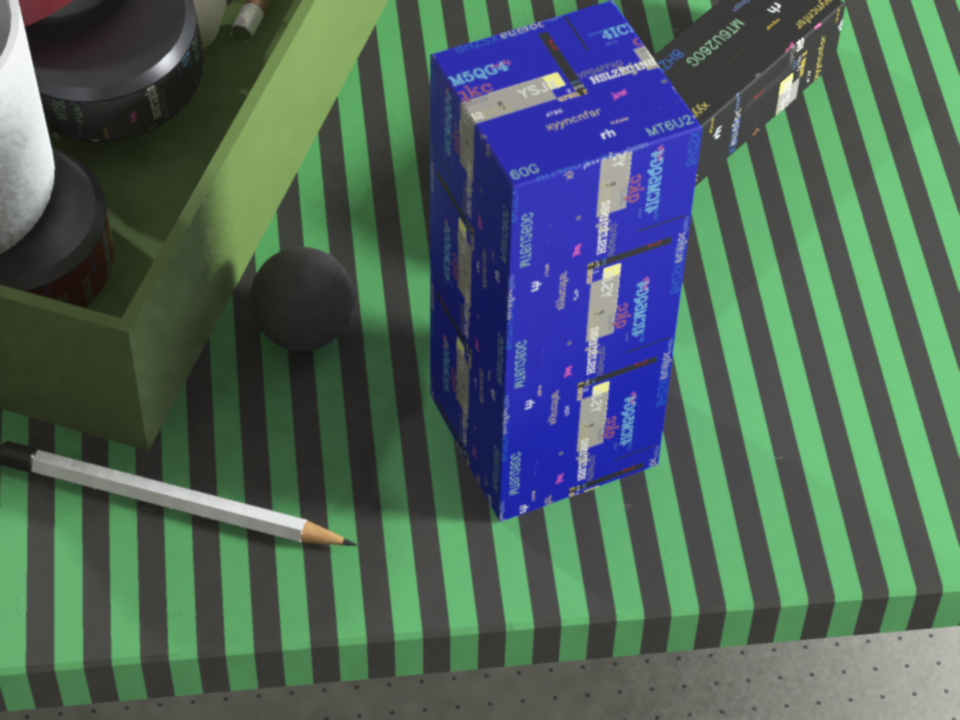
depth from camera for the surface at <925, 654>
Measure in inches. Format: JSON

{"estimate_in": 61.7}

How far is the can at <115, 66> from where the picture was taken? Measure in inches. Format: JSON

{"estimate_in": 38.0}

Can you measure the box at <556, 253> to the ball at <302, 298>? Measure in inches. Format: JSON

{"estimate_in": 6.5}

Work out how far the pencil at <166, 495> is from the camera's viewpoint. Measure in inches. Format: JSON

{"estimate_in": 35.0}

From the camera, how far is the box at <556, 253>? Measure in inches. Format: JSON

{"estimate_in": 30.7}

